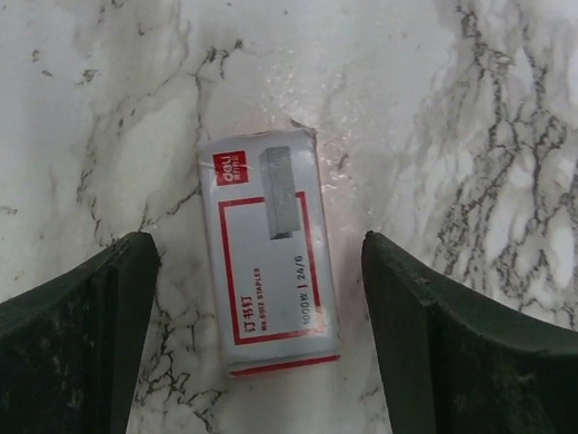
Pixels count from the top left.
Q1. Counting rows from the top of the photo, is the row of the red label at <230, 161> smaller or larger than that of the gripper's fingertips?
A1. Smaller

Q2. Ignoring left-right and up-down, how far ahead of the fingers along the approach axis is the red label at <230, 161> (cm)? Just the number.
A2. 1.9

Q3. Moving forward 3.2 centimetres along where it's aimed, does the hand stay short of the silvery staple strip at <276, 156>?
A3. No

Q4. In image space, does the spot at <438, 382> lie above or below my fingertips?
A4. Below

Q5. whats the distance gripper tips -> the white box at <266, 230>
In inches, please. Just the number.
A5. 0.2

